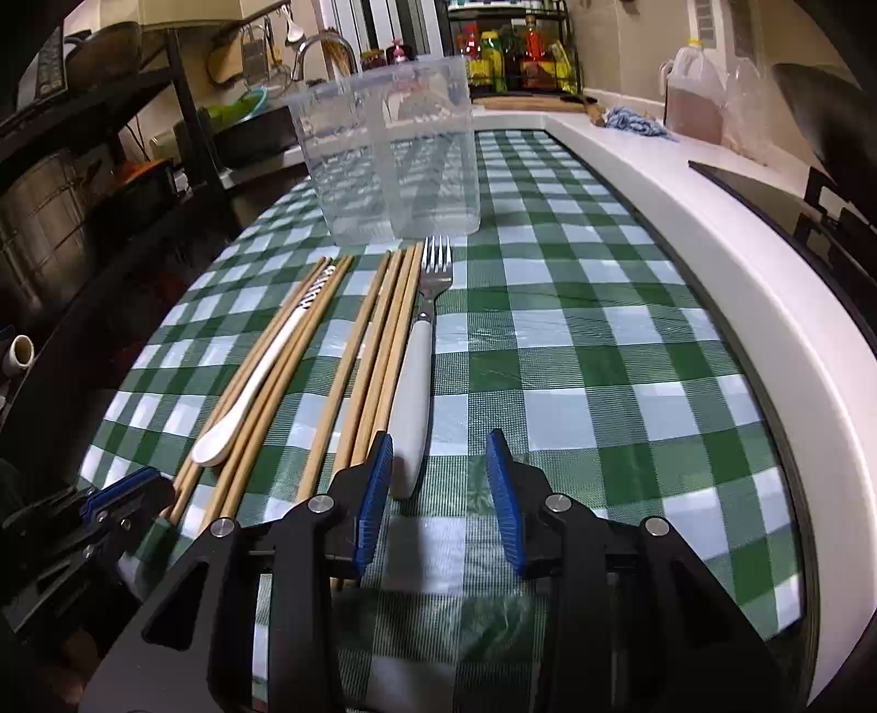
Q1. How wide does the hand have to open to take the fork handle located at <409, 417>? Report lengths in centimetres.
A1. That'd be about 1.8 cm.

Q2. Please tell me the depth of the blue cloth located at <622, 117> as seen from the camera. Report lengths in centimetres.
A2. Roughly 38.4 cm.

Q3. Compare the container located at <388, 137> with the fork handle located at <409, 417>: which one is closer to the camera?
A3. Going with the fork handle.

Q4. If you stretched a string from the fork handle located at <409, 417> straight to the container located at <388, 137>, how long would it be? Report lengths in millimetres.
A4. That's roughly 217 mm.

